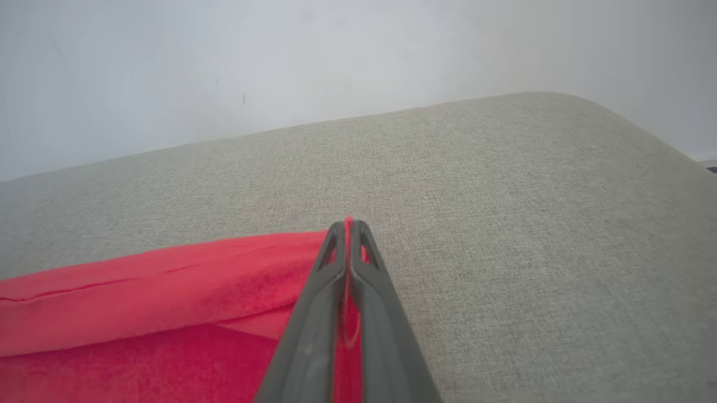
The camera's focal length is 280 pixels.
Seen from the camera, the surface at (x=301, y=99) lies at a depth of 47 centimeters.
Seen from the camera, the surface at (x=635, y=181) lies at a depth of 19 centimeters.
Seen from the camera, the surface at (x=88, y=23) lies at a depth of 38 centimeters.
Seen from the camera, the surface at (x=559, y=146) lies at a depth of 23 centimeters.
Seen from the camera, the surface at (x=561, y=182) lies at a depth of 20 centimeters.
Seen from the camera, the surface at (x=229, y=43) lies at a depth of 41 centimeters.
